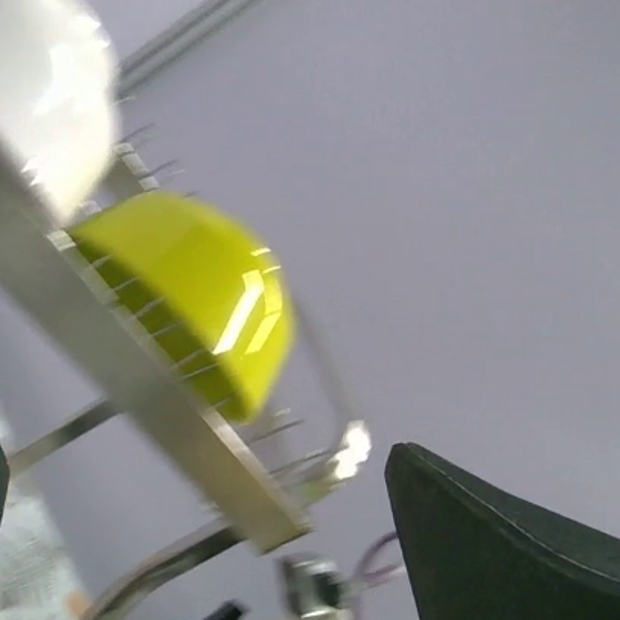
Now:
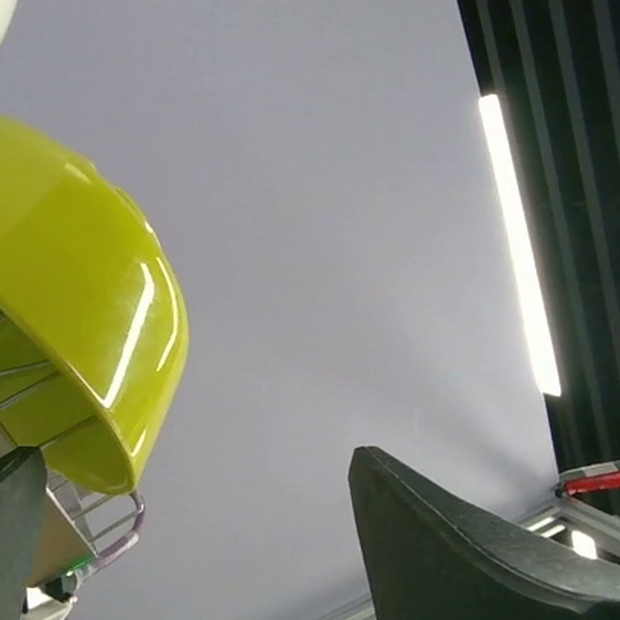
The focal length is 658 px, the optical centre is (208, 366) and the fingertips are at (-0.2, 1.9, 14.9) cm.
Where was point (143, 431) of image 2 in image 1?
[262, 370]
